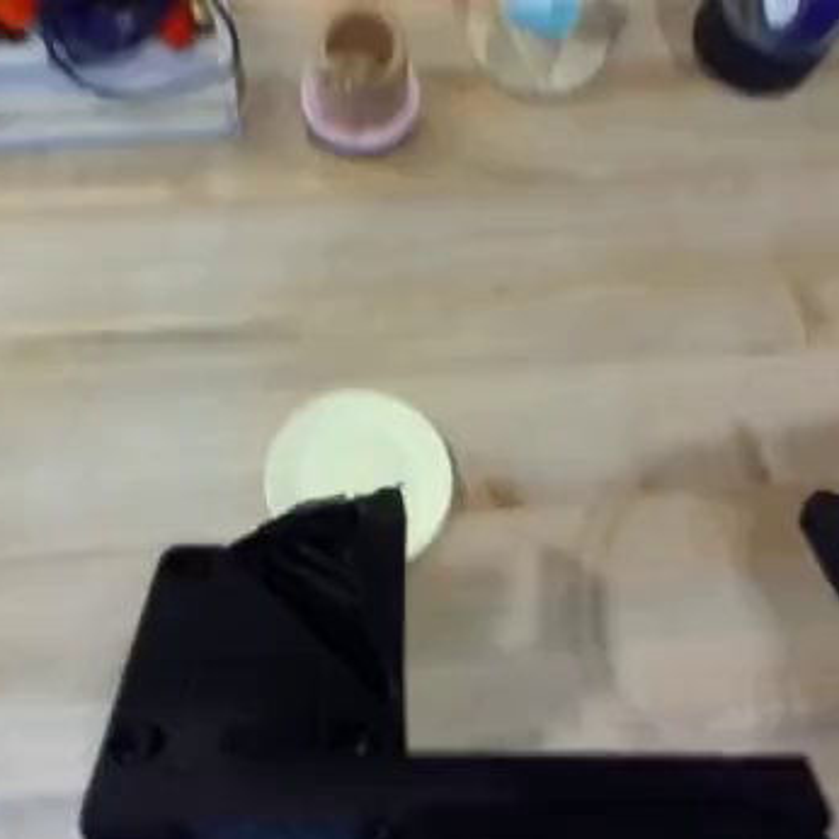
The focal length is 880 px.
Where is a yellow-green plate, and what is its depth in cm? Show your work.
Location: (360, 457)
Edges: (276, 437), (458, 497)
Size in the image = √((458 − 276)² + (497 − 437)²) = 192 px
True size ≈ 11.9 cm
Distance from the camera = focal length × true size / size in the image = 880 × 11.9 / 192 = 54.5 cm
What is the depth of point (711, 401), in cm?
57.9
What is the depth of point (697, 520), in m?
0.561
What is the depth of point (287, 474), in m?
0.547
